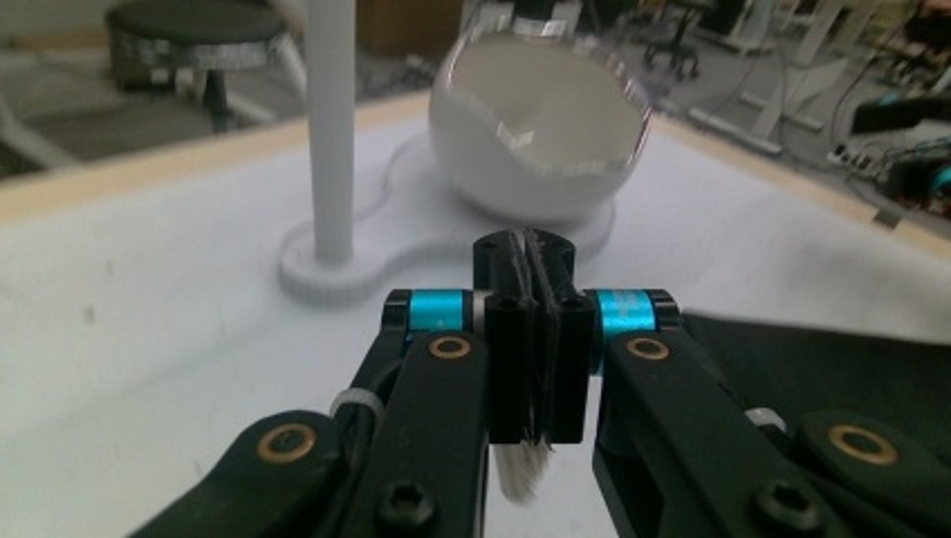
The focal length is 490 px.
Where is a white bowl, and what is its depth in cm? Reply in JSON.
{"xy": [539, 106], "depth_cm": 34.3}
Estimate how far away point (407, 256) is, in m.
0.28
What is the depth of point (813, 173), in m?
2.26
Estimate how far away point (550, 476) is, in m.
0.20
